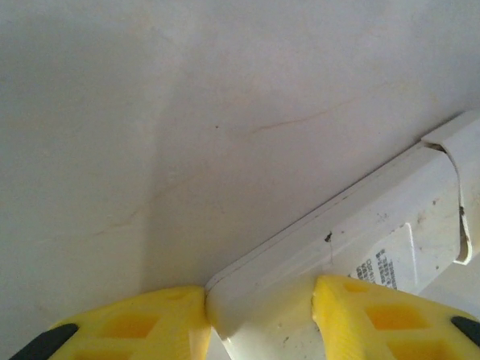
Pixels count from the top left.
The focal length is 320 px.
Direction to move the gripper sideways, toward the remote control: right.
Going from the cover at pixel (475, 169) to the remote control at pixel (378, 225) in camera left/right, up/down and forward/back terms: 0.04 metres left, 0.02 metres down and 0.02 metres back.
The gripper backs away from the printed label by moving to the left.
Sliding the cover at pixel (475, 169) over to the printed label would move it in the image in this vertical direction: down.
